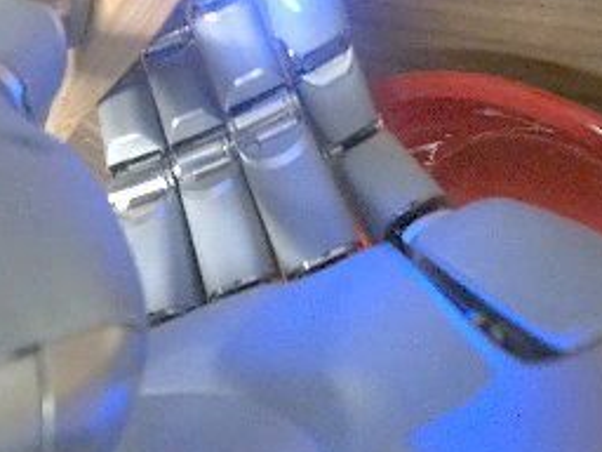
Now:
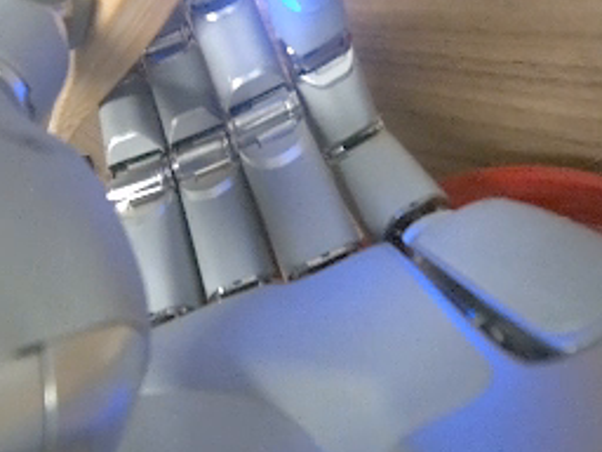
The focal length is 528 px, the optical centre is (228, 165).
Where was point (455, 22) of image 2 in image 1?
out of view
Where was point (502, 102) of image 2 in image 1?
[421, 6]
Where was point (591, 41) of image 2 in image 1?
out of view
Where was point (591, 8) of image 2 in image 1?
out of view
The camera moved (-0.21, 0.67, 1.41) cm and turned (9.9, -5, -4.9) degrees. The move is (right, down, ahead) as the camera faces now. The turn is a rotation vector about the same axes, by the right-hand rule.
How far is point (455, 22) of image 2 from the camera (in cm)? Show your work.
In image 1: out of view, so can't triangulate
Depth by eye ≈ 19.5 cm
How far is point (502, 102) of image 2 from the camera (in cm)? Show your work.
In image 1: (421, 6)
Lens distortion: small, but non-square pixels can throw off triangulation
Depth by eye ≈ 18.6 cm
